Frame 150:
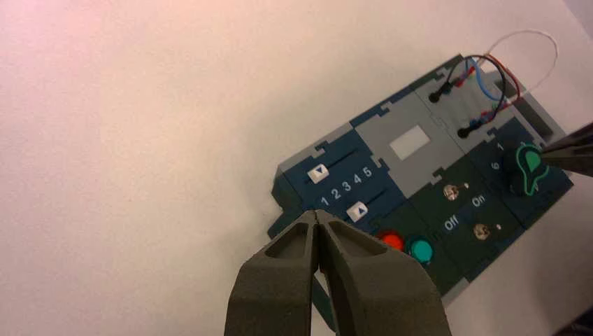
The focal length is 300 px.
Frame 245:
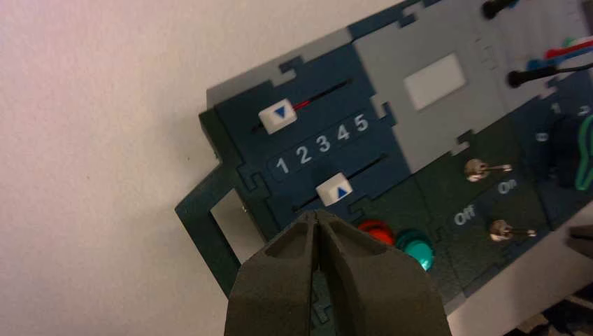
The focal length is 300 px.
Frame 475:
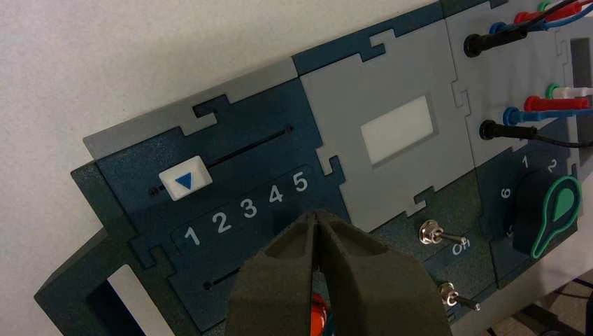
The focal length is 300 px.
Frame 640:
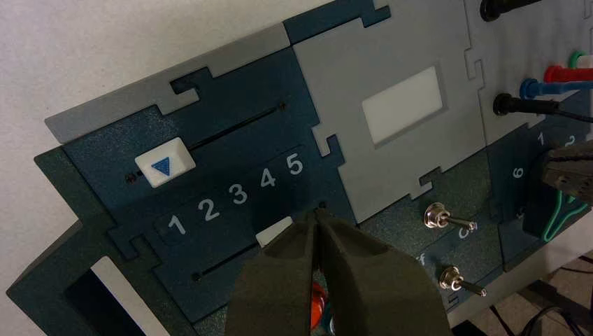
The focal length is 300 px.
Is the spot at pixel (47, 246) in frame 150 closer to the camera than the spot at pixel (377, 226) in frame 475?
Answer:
No.
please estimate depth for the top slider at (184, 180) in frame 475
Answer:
12.4 centimeters.
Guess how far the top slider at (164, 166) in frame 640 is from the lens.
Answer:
11.1 centimeters.
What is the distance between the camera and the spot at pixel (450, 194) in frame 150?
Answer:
34.1 centimeters.
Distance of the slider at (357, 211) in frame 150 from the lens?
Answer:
30.7 centimeters.
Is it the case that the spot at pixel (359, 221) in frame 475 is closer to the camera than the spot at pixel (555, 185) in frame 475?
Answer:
Yes.
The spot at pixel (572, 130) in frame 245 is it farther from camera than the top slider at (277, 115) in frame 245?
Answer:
Yes.
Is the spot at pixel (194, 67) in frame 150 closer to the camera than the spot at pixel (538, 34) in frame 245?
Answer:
No.
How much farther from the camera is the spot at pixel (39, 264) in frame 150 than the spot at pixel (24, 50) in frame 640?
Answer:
23.7 centimeters.
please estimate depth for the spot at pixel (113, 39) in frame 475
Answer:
19.2 centimeters.
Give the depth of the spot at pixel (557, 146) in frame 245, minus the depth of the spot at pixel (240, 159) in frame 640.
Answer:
10.7 centimeters.
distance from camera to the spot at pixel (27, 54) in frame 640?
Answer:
10.5 centimeters.
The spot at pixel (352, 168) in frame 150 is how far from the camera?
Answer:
33.4 centimeters.
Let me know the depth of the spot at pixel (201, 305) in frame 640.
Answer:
14.6 centimeters.
